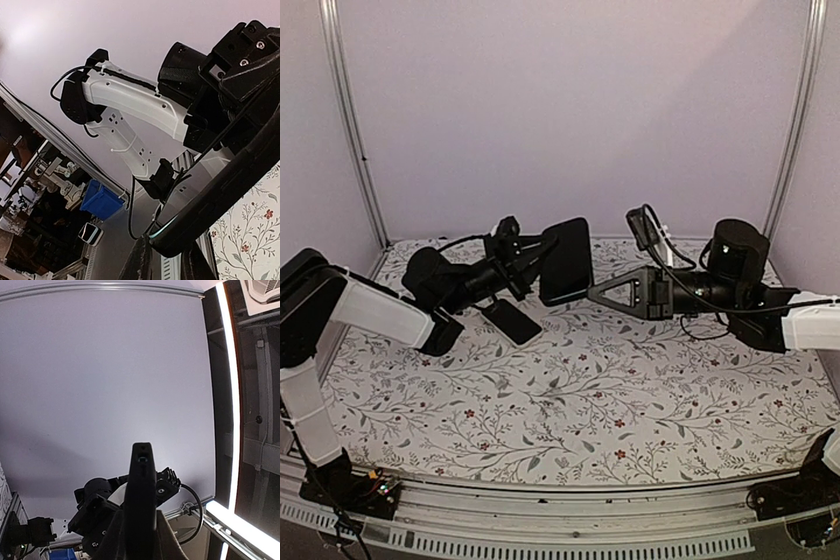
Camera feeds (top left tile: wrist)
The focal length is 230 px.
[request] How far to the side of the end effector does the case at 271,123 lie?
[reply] Right by 1.2 inches.
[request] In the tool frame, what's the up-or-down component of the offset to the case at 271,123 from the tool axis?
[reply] Up by 2.4 inches.
